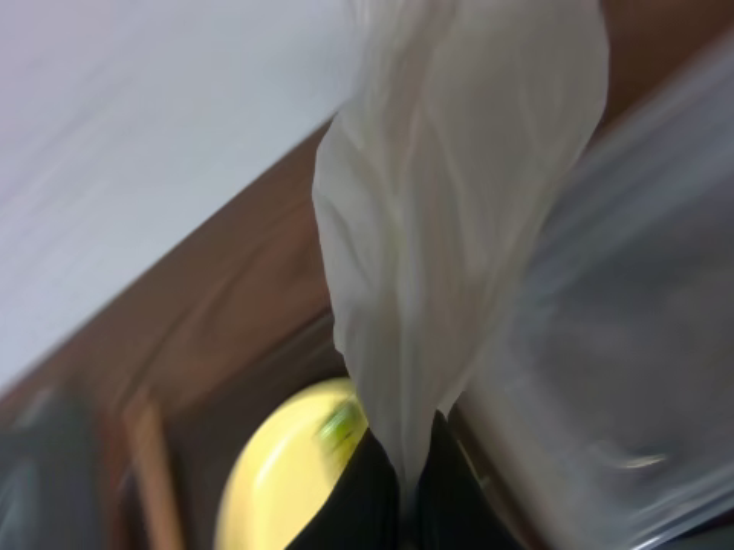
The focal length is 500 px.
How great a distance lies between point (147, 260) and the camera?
1.604 feet

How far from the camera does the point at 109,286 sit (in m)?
0.498

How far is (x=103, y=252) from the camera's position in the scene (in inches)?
18.03

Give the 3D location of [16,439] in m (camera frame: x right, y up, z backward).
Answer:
(-0.284, -0.134, -0.422)

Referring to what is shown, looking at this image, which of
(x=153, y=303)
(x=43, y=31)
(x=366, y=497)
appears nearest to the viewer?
(x=366, y=497)

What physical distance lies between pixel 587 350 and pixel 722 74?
0.178 metres

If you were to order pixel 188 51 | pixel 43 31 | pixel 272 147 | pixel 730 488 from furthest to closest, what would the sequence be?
1. pixel 272 147
2. pixel 188 51
3. pixel 43 31
4. pixel 730 488

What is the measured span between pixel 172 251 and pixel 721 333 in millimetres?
444

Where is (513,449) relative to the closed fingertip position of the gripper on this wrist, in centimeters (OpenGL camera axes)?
(7.8, -6.6, -18.5)

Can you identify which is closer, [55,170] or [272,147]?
[55,170]

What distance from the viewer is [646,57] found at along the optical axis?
29.6cm

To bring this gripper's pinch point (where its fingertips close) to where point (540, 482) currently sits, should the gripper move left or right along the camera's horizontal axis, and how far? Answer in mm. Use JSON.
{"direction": "right", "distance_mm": 90}

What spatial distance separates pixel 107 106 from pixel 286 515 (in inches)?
11.99

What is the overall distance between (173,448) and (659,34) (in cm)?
46.3

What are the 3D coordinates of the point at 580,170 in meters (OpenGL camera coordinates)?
(0.134, 0.065, -0.300)

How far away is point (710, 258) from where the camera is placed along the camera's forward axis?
252 mm

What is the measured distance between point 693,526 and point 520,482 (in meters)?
0.085

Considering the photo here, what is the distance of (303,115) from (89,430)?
343 mm

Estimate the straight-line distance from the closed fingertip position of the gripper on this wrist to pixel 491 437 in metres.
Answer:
0.214

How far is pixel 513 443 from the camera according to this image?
0.281m

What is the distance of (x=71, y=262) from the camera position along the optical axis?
0.452 metres

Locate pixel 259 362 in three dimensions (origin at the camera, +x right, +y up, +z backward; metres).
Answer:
(-0.083, -0.068, -0.392)

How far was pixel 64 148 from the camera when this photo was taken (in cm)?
36.3

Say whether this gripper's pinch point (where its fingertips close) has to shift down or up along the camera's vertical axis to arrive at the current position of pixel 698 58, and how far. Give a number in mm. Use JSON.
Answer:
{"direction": "up", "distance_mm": 164}

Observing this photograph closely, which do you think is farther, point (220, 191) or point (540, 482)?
point (220, 191)

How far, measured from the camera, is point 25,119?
335 millimetres

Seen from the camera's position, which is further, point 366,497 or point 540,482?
point 540,482
